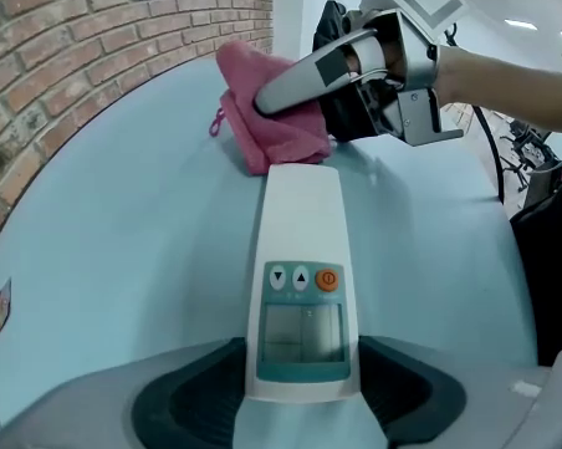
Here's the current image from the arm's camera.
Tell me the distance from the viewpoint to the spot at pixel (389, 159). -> Close to 7.3 in.
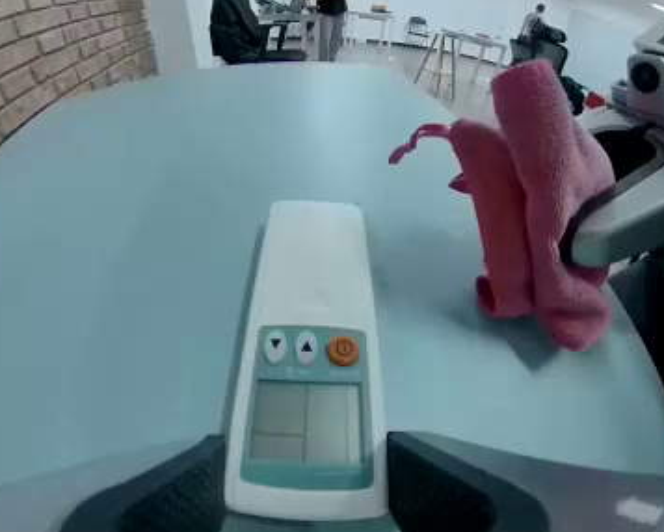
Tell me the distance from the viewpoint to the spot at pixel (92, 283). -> Close to 5.2 in.
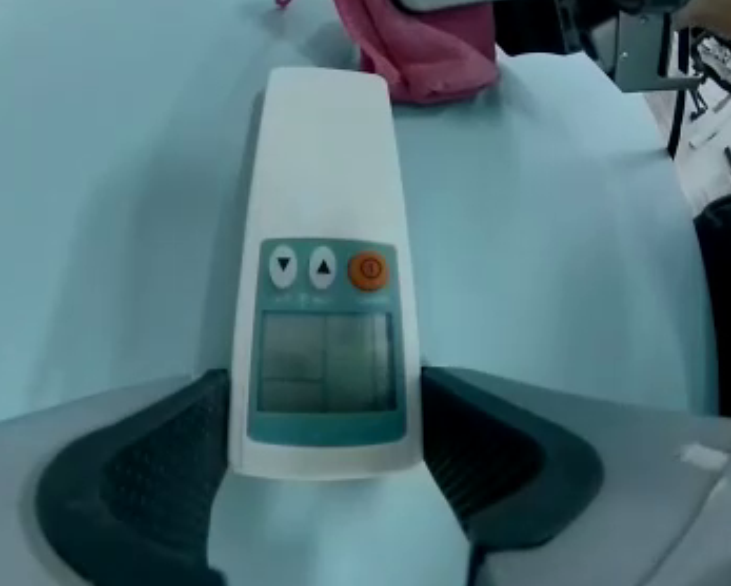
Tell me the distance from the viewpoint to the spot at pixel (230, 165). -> Close to 4.6 in.
